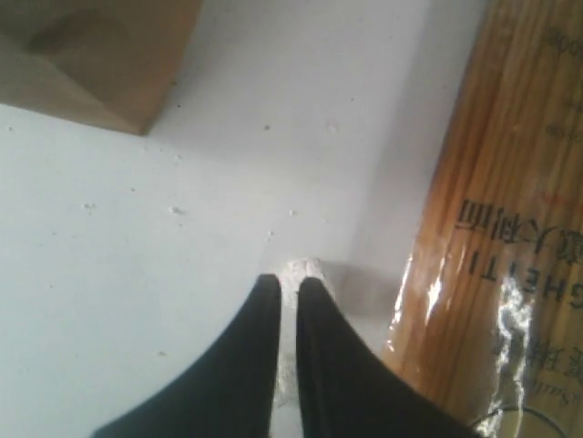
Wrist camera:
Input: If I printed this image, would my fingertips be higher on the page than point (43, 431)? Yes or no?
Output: Yes.
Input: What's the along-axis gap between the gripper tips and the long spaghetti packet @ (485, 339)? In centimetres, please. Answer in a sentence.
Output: Along the gripper's pointing direction, the long spaghetti packet @ (485, 339) lies ahead of the fingertips by 1.2 cm.
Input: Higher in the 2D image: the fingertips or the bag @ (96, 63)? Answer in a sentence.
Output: The bag @ (96, 63) is higher in the 2D image.
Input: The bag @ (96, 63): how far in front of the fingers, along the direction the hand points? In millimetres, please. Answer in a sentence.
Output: The remaining forward travel before the fingers are even with the bag @ (96, 63) is 25 mm.
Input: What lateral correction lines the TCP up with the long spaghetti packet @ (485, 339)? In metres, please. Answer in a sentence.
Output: The side-to-side move that centers the gripper on the long spaghetti packet @ (485, 339) is 0.057 m right.
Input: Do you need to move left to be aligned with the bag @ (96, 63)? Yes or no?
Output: yes
